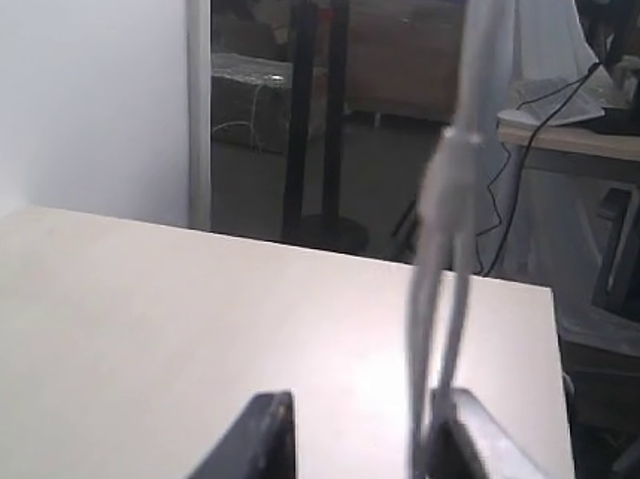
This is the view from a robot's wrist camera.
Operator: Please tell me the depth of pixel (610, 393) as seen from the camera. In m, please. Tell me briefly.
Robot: Somewhere near 1.95 m.
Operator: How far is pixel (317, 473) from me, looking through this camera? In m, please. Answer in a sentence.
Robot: The camera is 0.57 m from pixel (317, 473).
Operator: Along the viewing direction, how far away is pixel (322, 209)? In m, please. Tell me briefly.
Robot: About 2.85 m from the camera.
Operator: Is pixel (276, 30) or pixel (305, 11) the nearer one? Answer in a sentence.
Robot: It's pixel (305, 11).
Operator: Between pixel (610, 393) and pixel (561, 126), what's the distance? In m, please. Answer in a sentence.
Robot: They're about 0.75 m apart.
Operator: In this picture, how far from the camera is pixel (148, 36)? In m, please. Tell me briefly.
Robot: Close to 1.30 m.
